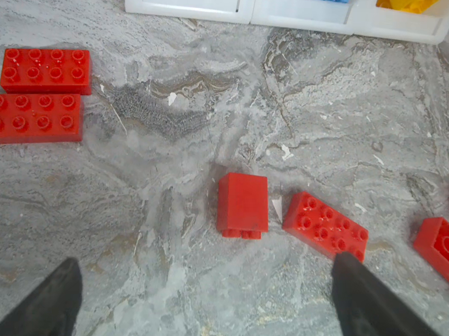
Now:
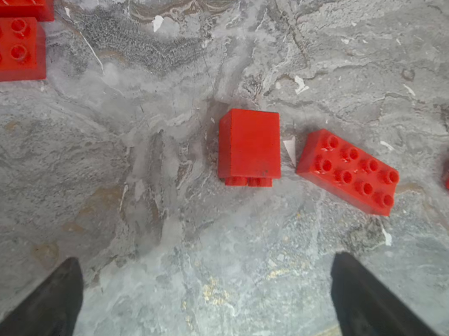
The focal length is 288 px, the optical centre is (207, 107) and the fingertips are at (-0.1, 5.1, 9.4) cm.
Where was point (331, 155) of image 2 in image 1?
[310, 214]
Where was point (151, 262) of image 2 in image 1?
[157, 302]
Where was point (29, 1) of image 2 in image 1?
[77, 82]
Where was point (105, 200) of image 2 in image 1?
[122, 246]
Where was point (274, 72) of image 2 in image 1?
[265, 141]
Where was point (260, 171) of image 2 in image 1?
[251, 225]
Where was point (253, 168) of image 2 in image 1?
[246, 222]
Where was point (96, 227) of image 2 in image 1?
[113, 269]
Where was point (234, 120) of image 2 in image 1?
[230, 181]
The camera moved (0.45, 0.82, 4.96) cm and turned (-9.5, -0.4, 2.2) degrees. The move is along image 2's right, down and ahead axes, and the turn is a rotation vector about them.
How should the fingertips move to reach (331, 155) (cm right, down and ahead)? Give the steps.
Match in image 1: (310, 214)
Lens distortion: small
Corrected for the turn = (310, 214) rotated by (9.5, 0.4, -2.2) degrees = (311, 159)
Parallax in x = 311 − 331 = -20 px
Pixels from centre = 311 − 207 = 104 px
Depth = (focal length × move right − pixels from centre × move ahead) / parallax = (288 × 0.45 − 104 × 4.96) / (-20) = (129.6 − 515.84) / (-20) = -386.24 / (-20) = 19.3 cm
Right of the camera ≈ 8.3 cm
Down from the camera ≈ 3.0 cm
Offset = (right, down, depth) − fingertips = (8.3, 3.0, 19.3) − (-0.1, 5.1, 9.4) = (8.4, -2.1, 9.9) cm
Would closing now pinch that exact spot? no
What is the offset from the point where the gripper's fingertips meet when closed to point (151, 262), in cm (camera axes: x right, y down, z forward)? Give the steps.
Match in image 1: (157, 302)
Lens distortion: small, but non-square pixels can throw off triangulation
Depth ≈ 17.7 cm
Right of the camera ≈ -3.5 cm
Down from the camera ≈ 8.9 cm
Offset = (right, down, depth) − fingertips = (-3.5, 8.9, 17.7) − (-0.1, 5.1, 9.4) = (-3.4, 3.8, 8.3) cm
Would closing now pinch that exact spot? no
